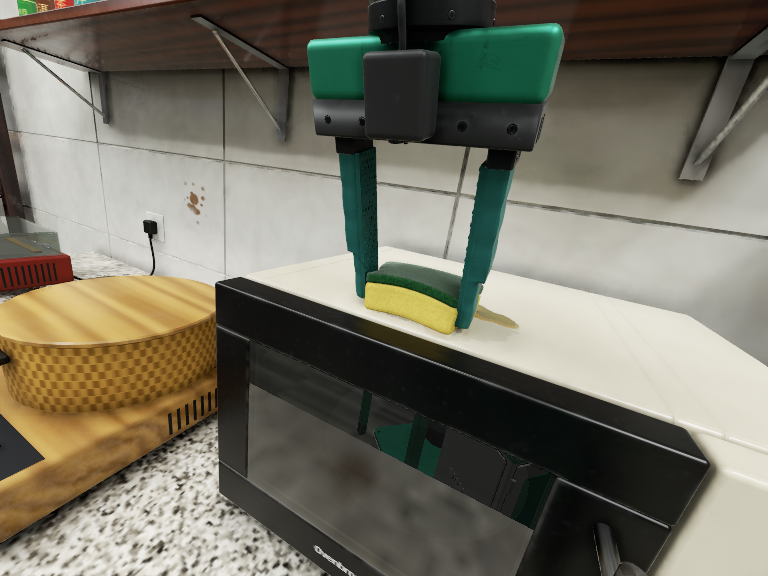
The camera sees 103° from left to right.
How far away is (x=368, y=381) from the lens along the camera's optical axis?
0.722 ft

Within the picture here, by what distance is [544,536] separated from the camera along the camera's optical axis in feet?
0.610

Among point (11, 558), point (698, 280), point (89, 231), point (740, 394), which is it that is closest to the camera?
point (740, 394)

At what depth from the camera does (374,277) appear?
0.812ft

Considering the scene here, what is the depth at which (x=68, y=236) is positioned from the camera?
4.008ft

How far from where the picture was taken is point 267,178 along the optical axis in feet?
2.357

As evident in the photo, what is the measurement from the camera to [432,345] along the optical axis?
216 mm

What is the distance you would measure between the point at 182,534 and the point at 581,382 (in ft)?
1.332

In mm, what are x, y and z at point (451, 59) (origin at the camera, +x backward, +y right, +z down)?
(-141, 31, -106)

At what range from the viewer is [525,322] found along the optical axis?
284mm

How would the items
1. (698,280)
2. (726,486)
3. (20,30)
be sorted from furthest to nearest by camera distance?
(20,30) > (698,280) > (726,486)

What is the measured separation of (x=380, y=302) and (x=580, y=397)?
0.484ft

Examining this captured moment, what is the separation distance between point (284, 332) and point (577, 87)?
519mm

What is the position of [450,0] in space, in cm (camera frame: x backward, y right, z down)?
(-12.9, 2.8, -12.2)

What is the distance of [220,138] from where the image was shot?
75.7 centimetres

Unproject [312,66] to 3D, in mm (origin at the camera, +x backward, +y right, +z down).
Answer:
(-172, -40, -125)

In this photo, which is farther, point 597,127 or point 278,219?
point 278,219

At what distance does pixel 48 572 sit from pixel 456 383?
405mm

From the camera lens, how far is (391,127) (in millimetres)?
149

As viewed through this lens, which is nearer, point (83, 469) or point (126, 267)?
point (83, 469)

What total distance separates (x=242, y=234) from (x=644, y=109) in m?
0.821

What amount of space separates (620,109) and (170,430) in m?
0.749

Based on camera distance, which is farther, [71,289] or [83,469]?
[71,289]
